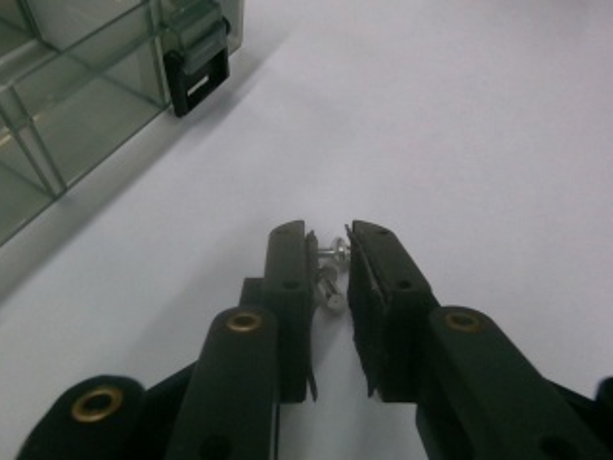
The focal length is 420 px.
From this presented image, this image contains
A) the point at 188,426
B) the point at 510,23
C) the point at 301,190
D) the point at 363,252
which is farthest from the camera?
the point at 510,23

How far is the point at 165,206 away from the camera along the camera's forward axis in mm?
126

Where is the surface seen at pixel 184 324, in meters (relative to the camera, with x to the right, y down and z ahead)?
(-0.032, 0.025, 0.108)

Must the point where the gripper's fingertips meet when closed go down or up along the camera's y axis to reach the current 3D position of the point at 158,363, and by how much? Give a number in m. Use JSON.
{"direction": "down", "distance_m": 0.026}

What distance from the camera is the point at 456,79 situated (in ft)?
0.603

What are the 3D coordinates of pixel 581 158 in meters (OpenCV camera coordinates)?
(0.109, -0.029, 0.170)

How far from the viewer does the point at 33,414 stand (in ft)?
0.301

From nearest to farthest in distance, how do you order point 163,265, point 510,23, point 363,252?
point 363,252 < point 163,265 < point 510,23

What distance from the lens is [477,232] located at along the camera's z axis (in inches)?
5.54

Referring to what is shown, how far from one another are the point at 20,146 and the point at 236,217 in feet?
0.194

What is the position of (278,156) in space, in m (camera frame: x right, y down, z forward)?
(-0.010, -0.026, 0.144)

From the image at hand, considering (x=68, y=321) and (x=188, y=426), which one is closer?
(x=188, y=426)

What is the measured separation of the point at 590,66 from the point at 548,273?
130 millimetres

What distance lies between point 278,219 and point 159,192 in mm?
38

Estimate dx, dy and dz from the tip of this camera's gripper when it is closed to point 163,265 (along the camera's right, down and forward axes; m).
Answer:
(-0.045, 0.002, 0.002)

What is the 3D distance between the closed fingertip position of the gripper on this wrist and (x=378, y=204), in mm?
37

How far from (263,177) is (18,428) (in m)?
0.094

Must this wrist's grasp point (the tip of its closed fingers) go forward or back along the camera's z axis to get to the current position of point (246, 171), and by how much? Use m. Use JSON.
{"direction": "forward", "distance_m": 0.024}

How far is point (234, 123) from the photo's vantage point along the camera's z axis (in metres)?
0.149

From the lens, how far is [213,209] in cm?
12.8

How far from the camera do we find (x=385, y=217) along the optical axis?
13.8 cm

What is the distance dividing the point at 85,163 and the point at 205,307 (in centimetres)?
5.8

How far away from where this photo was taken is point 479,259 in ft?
0.442

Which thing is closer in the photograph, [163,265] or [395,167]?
[163,265]

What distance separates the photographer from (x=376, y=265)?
82 millimetres

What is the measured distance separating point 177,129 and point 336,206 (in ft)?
0.202

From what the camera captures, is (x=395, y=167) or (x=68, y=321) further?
(x=395, y=167)
